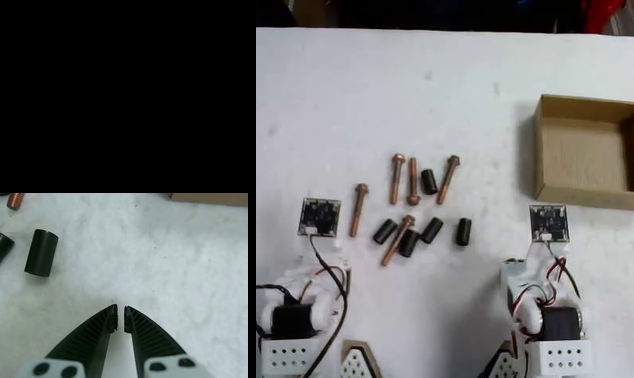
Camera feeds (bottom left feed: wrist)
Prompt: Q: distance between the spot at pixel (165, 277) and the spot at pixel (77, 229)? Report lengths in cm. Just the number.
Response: 9.7

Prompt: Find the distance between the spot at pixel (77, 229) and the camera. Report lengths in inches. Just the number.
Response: 6.7

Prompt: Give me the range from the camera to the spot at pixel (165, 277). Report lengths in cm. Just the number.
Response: 17.1

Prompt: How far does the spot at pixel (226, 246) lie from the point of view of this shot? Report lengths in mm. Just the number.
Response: 174

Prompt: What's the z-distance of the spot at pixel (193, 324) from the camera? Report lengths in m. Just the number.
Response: 0.168

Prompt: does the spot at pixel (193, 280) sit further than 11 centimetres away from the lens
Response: yes

